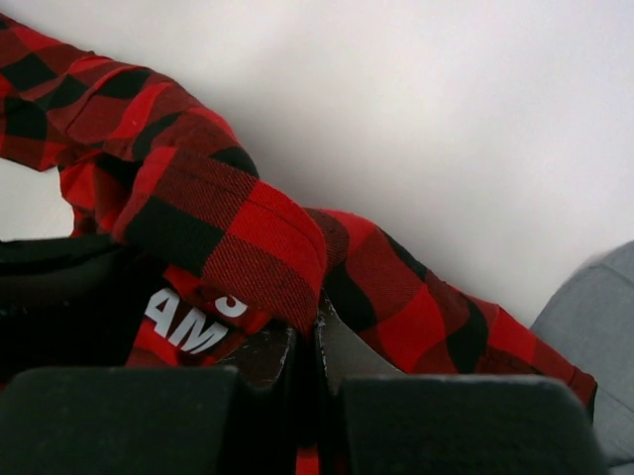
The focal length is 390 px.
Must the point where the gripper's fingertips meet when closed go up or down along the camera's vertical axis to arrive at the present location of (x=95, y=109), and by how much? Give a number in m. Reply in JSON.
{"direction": "up", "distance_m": 0.106}

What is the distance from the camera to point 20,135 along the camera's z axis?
1.199 feet

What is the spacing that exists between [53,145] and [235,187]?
34.0cm

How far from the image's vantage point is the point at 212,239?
0.11 m

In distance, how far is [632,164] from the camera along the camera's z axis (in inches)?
12.94

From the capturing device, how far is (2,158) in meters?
0.37

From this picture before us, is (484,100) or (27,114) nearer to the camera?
(484,100)

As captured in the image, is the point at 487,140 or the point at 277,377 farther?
the point at 487,140

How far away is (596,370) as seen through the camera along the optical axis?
0.32 meters

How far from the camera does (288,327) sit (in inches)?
4.03

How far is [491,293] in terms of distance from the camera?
0.33 m

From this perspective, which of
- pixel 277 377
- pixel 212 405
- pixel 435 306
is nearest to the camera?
pixel 212 405

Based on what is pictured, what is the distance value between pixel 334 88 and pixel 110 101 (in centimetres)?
18.6

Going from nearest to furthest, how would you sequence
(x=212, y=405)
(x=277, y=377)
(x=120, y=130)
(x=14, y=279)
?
1. (x=212, y=405)
2. (x=277, y=377)
3. (x=14, y=279)
4. (x=120, y=130)

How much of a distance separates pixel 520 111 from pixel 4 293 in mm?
375

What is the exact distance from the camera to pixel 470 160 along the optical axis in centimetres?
33.9

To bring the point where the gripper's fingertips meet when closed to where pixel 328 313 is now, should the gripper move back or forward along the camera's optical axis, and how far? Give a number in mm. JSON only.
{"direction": "back", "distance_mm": 34}

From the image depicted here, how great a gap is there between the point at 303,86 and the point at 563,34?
0.767ft

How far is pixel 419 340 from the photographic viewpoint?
11.15 inches

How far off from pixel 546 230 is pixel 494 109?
114mm

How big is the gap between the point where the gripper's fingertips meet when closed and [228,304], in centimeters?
20.1

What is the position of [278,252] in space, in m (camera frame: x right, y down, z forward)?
(-0.011, 0.003, 0.111)

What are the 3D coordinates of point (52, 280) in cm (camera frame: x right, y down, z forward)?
(-9.3, 1.4, 13.5)

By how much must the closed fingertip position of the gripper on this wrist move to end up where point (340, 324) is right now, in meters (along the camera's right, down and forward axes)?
(0.010, 0.003, -0.043)

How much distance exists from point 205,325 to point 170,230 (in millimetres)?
218

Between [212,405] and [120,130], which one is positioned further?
[120,130]

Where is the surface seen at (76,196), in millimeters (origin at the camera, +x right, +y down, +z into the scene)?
(-208, -39, 333)
